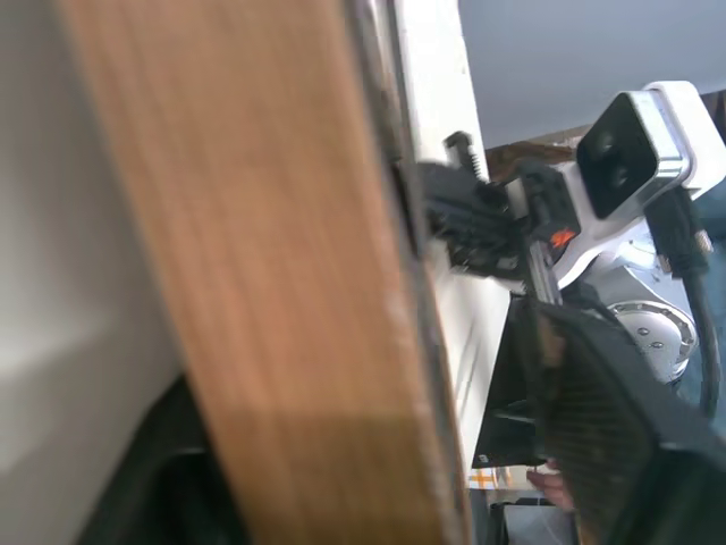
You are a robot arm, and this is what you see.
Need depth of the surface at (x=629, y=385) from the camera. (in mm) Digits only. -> 63
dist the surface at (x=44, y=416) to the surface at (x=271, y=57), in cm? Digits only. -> 5.6
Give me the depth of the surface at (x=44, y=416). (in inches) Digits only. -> 2.4
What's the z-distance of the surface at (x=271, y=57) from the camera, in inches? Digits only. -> 1.9
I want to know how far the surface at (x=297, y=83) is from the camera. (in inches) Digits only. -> 1.9
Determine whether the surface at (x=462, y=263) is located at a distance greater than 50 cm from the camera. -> no
